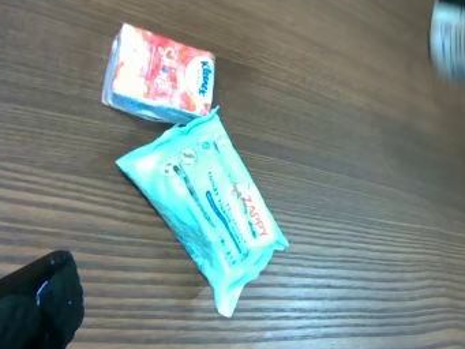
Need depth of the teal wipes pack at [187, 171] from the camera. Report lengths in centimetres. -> About 29.2 cm.
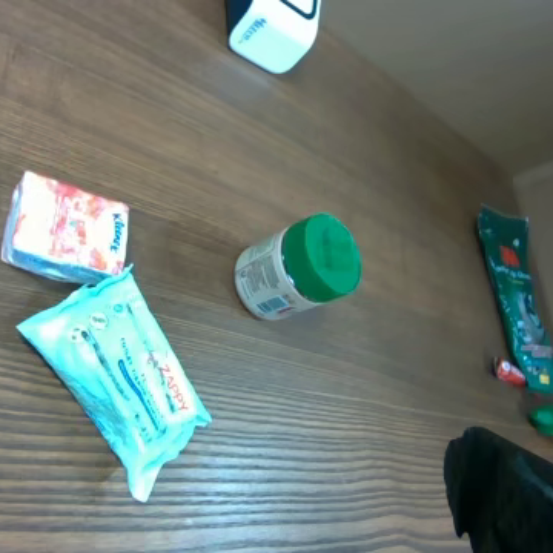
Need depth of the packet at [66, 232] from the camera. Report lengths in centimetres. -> About 30.4 cm.
